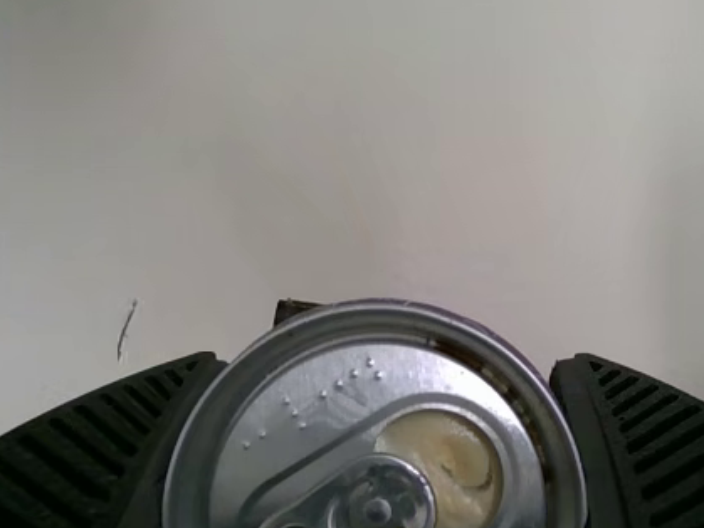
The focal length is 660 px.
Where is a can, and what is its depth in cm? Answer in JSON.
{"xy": [375, 493], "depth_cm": 8.8}
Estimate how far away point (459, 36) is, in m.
0.26
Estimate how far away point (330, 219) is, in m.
0.25
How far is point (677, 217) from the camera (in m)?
0.24
